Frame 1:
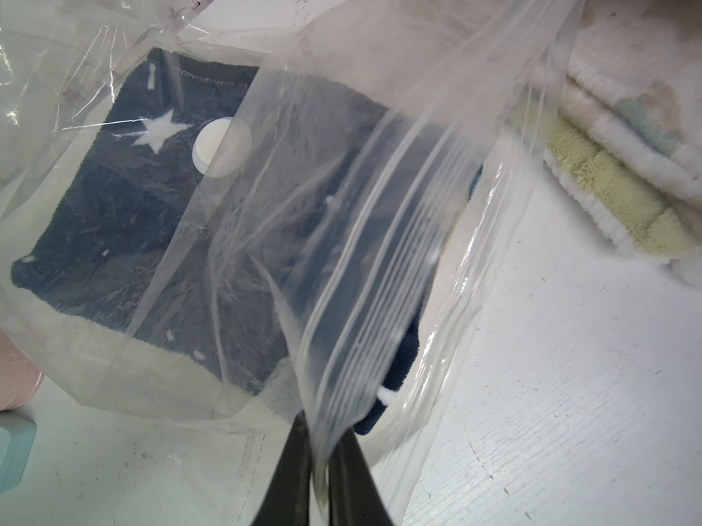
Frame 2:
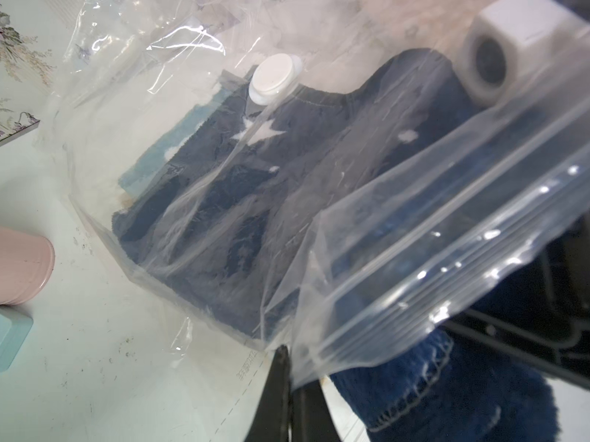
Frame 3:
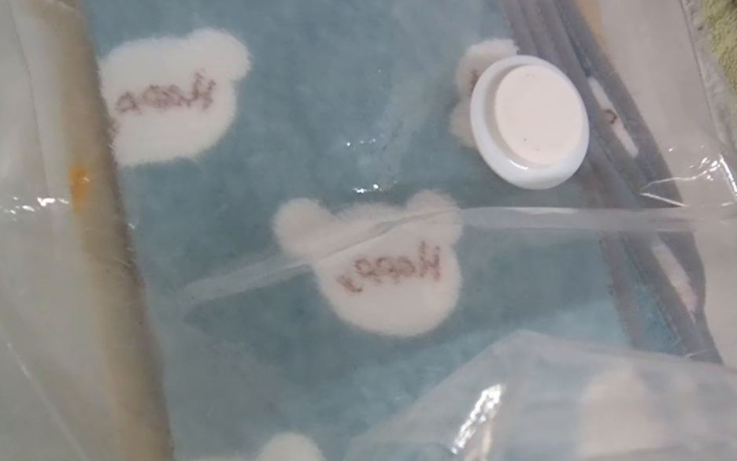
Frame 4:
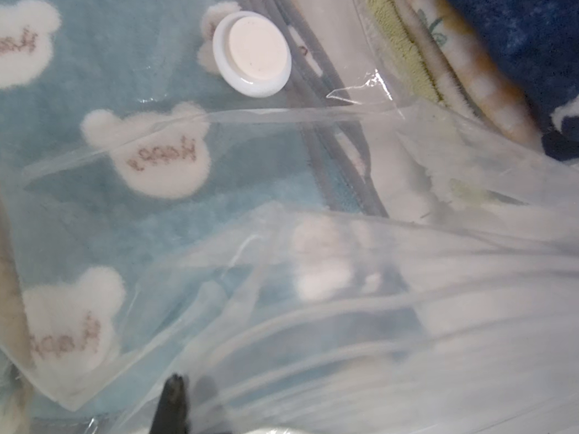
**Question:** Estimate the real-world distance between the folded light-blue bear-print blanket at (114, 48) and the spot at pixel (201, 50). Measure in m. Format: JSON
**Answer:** {"value_m": 0.041}

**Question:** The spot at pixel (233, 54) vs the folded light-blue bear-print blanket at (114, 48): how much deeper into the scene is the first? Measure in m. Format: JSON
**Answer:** {"value_m": 0.024}

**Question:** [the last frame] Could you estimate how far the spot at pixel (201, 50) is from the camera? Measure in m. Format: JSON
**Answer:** {"value_m": 0.168}

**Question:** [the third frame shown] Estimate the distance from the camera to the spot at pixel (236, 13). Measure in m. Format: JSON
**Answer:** {"value_m": 0.183}

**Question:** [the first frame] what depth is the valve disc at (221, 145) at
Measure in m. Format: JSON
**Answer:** {"value_m": 0.246}

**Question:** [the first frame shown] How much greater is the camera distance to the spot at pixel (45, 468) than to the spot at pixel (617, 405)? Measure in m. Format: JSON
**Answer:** {"value_m": 0.050}

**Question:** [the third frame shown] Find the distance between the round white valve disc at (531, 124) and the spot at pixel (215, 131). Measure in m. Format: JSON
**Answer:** {"value_m": 0.103}

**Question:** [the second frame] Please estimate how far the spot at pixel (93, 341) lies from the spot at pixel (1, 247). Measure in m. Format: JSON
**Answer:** {"value_m": 0.146}

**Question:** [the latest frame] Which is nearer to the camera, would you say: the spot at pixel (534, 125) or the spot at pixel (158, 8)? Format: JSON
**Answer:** {"value": "spot at pixel (158, 8)"}

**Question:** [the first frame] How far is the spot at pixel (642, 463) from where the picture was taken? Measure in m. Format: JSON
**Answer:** {"value_m": 0.226}

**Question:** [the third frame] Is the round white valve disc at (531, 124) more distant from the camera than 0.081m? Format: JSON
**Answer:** {"value": true}

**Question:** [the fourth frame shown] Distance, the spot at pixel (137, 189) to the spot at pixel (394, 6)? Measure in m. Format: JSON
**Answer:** {"value_m": 0.325}

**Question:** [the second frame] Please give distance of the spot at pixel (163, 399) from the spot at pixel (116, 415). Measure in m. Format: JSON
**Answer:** {"value_m": 0.056}

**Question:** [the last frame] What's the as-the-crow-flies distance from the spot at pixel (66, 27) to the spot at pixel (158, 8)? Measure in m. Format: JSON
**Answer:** {"value_m": 0.044}

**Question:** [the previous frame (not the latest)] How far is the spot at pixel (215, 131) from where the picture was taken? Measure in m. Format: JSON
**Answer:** {"value_m": 0.174}

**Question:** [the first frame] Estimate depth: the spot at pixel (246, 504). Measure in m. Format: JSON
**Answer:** {"value_m": 0.253}

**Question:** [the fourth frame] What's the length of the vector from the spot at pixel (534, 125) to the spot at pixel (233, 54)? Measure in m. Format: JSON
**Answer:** {"value_m": 0.251}

